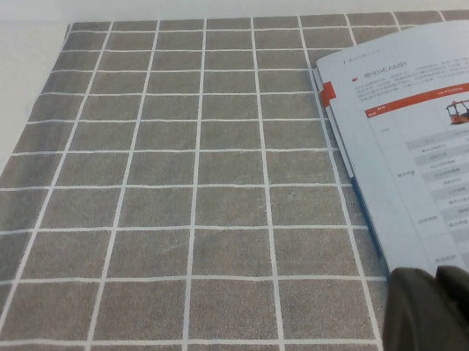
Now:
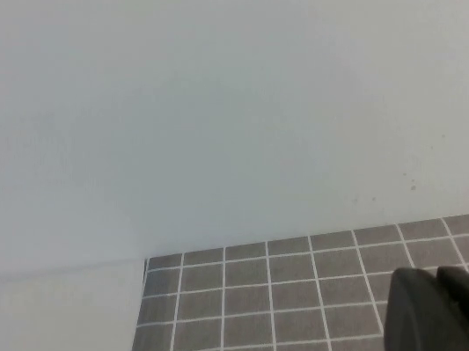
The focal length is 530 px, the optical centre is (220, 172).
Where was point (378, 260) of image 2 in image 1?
[321, 39]
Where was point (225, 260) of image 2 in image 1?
[158, 30]
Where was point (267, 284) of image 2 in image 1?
[201, 50]
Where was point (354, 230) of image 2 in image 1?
[300, 16]
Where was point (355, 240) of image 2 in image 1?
[299, 23]
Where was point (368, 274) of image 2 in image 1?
[308, 49]
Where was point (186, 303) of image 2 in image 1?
[109, 60]
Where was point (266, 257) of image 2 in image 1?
[202, 31]
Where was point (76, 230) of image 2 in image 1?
out of view
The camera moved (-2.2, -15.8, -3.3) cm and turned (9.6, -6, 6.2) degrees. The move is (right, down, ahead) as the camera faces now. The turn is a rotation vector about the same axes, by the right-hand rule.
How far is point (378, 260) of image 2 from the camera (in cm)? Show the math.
In image 1: (321, 39)
Lens distortion: small
With the camera's turn undone = (321, 39) rotated by (-9.6, 6, -6.2) degrees = (366, 115)
Parallax in y = 115 - 260 = -145 px
Pixels from centre = 115 - 172 = -57 px
Depth = (focal length · move down - pixels from centre · move ahead) / parallax = (530 · (-15.8) - (-57) · (-3.3)) / (-145) = (-8374 - 188.1) / (-145) = -8562.1 / (-145) = 59.0 cm
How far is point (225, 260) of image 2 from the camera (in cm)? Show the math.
In image 1: (158, 30)
Lens distortion: small
With the camera's turn undone = (158, 30) rotated by (-9.6, 6, -6.2) degrees = (205, 127)
Parallax in y = 127 - 260 = -133 px
Pixels from centre = 127 - 172 = -45 px
Depth = (focal length · move down - pixels from centre · move ahead) / parallax = (530 · (-15.8) - (-45) · (-3.3)) / (-133) = (-8374 - 148.5) / (-133) = -8522.5 / (-133) = 64.1 cm
